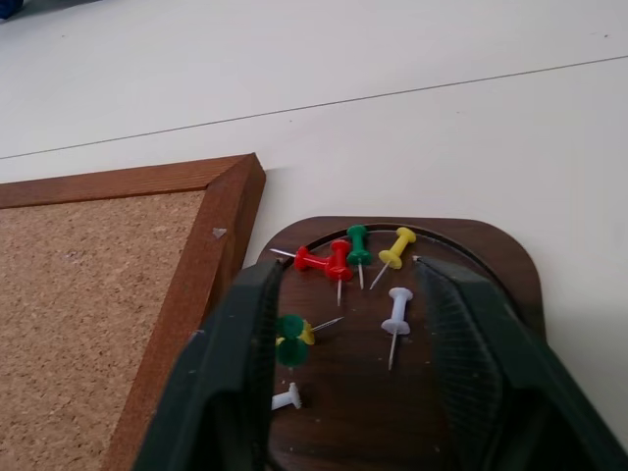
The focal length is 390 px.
Input: Is the spot at [22, 229] nearer the camera than the dark brown tray located at [509, 255], or is it the reverse? Reply in plain English.
Output: The dark brown tray located at [509, 255], I think.
Input: quick q: the spot at [144, 145] under 300 mm from the cam?
Output: Yes.
Input: Looking at this photo, would you say the spot at [160, 196] is nearer to the camera than the spot at [311, 394]?
Output: No.
Input: Please determine how far apart the spot at [446, 290] and the spot at [160, 196] are. Reply in plain English.
Output: approx 142 mm
Input: how about the spot at [446, 290], is it farther than 50 mm from the camera
Output: Yes.
